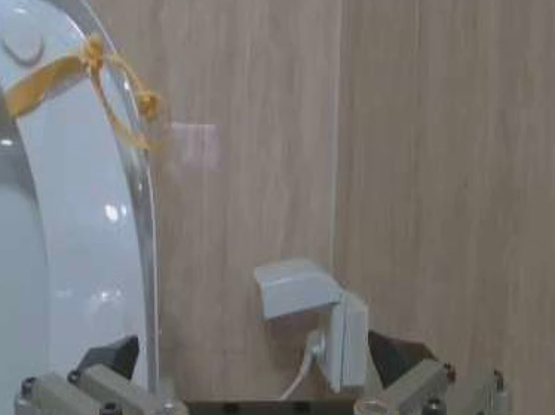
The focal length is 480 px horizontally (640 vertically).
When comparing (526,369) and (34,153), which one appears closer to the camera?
(34,153)

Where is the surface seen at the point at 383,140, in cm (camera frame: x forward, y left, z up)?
(74.2, -15.9, 7.8)

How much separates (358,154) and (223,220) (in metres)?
0.240

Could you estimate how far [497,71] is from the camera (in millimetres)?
495

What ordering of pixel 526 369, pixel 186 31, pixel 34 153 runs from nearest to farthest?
pixel 34 153 < pixel 526 369 < pixel 186 31

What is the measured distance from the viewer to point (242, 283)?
76.3cm

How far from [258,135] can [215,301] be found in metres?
0.212

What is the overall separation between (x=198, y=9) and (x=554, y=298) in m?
0.580

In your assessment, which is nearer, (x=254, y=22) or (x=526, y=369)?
(x=526, y=369)

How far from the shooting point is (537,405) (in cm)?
42.9

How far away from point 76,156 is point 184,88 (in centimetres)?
37.7

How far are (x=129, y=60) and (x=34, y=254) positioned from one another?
34.7cm

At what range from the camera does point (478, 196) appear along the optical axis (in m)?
0.520

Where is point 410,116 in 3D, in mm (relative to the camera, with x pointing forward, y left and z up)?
(664, -178, 93)

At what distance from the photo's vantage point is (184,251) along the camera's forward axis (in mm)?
745

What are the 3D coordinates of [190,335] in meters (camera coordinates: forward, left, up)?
(0.743, 0.138, -0.150)

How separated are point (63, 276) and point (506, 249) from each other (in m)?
0.404

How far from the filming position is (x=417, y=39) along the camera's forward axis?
65.4 cm

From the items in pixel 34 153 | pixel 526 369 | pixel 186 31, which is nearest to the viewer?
pixel 34 153

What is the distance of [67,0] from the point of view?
477mm

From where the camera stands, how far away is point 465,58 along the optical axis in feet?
1.796

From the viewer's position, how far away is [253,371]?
2.498 feet

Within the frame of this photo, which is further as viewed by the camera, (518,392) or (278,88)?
(278,88)
